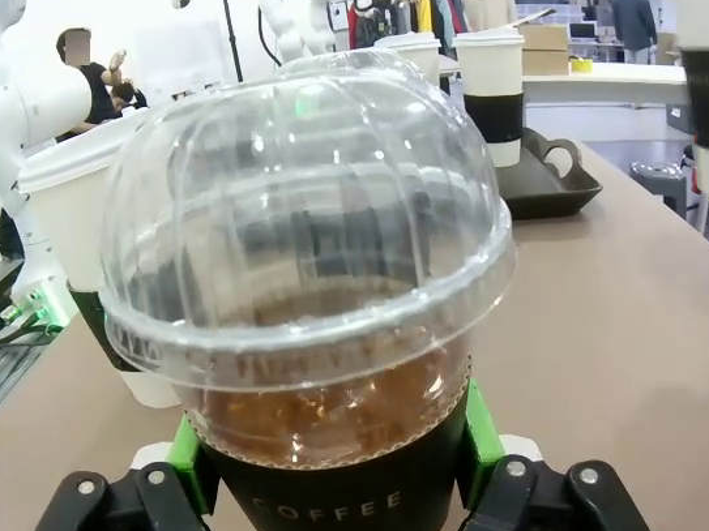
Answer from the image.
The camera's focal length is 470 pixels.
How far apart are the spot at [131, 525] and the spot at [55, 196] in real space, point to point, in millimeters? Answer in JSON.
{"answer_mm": 170}
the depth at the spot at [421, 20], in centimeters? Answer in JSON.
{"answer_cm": 350}
